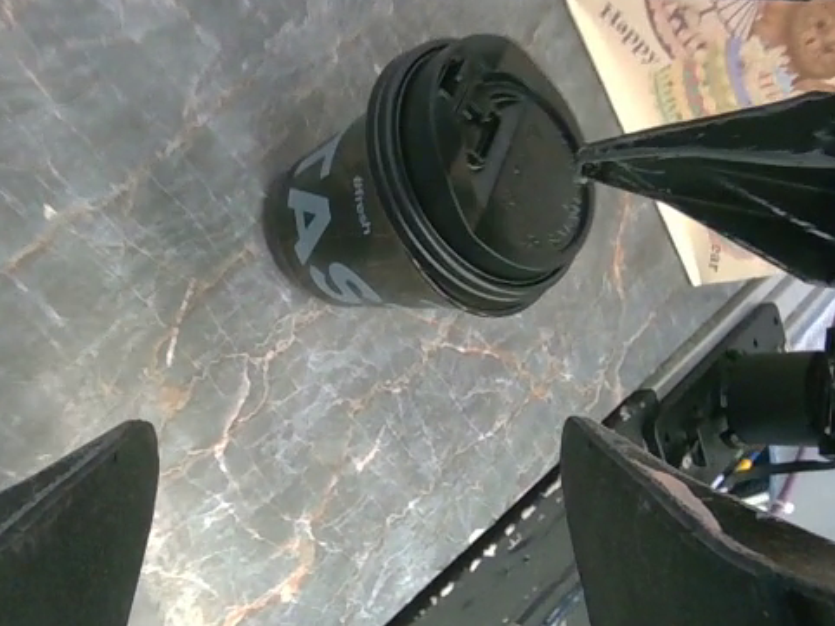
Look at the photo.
open gripper how much for the black cup? Measure in millimetres. Digits only.
105
If I drew a straight line from the lid at (x=489, y=129) to the black cup at (x=432, y=212), how long would it be? Measure in millimetres. Digits only.
34
camera to the black cup distance pls
Measure in millimetres. Digits only.
221
Work out how far the lid is from the camera's viewpoint. Measure in millimetres. Digits only.
230
